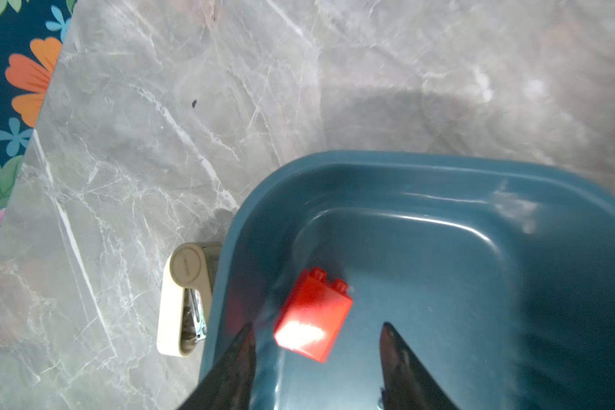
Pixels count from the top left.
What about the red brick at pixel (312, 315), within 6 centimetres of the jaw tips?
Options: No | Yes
Yes
